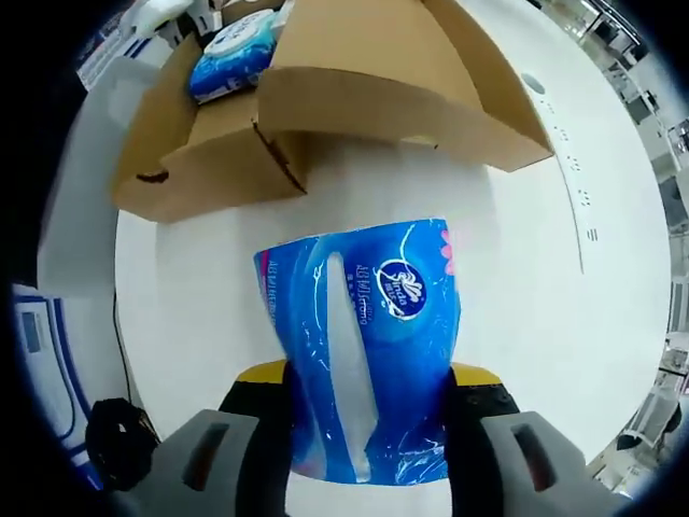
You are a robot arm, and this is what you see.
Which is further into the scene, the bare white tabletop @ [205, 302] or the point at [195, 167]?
The bare white tabletop @ [205, 302].
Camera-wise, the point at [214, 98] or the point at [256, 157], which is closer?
The point at [256, 157].
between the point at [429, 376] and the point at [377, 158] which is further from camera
The point at [377, 158].
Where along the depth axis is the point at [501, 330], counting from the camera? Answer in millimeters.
145mm.
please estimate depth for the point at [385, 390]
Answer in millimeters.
78mm.
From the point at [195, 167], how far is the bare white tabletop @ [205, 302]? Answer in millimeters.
114mm.
